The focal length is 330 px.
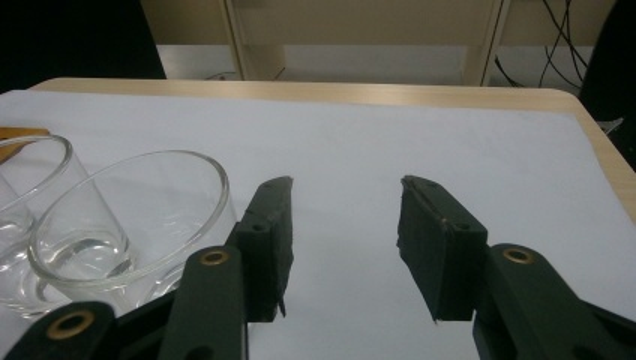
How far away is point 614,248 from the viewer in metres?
0.192

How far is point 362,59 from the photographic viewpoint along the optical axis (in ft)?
7.545

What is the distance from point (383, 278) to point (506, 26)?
5.046ft

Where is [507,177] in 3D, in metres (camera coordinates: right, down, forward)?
(0.144, -0.002, 0.247)

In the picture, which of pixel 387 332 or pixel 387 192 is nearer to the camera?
pixel 387 332

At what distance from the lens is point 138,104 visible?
408 mm

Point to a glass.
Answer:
(113,225)

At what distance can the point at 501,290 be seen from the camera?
0.202 feet

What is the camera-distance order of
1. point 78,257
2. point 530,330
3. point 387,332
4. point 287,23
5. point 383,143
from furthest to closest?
point 287,23, point 383,143, point 387,332, point 78,257, point 530,330

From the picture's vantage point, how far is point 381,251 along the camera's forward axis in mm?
204

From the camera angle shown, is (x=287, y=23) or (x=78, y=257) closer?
(x=78, y=257)

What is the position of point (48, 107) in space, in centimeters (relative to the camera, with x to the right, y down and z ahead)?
(-35.2, -9.6, 42.3)

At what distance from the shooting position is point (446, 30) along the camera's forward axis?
1417 millimetres

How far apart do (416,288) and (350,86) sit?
1.045 feet

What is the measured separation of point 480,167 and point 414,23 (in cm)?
137.4

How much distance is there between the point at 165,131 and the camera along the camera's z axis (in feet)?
1.138

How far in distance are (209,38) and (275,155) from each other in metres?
1.672

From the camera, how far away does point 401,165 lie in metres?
0.268
